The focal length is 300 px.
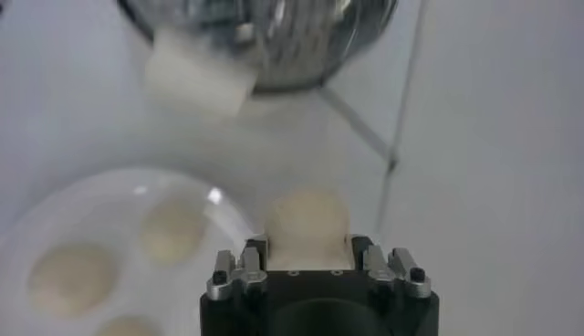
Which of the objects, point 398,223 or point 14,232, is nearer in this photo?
point 14,232

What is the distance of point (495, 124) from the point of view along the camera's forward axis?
63.3 centimetres

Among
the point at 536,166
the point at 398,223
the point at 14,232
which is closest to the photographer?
the point at 14,232

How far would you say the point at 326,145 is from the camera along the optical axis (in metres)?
0.477

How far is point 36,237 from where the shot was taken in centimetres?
32.6

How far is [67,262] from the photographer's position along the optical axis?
1.107 feet

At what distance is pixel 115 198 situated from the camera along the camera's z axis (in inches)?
14.16

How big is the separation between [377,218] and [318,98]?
0.221 metres

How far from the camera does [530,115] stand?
67.1 centimetres

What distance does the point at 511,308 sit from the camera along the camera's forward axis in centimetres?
60.9

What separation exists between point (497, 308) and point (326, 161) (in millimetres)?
474

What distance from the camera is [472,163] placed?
599mm

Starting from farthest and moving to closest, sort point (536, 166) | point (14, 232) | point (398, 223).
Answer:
point (536, 166)
point (398, 223)
point (14, 232)

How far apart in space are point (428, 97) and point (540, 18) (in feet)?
1.383

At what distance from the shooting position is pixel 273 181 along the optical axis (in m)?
0.440

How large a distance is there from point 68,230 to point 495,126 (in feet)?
2.502

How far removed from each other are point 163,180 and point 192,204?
47mm

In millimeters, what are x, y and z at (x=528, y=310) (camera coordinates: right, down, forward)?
(493, 288, 625)

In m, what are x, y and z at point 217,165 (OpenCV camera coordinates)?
(-0.105, -0.011, 0.410)

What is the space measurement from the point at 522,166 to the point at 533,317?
319mm

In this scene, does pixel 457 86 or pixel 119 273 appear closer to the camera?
pixel 119 273

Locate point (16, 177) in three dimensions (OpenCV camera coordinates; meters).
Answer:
(-0.306, 0.004, 0.328)

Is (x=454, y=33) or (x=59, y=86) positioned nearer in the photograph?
(x=59, y=86)
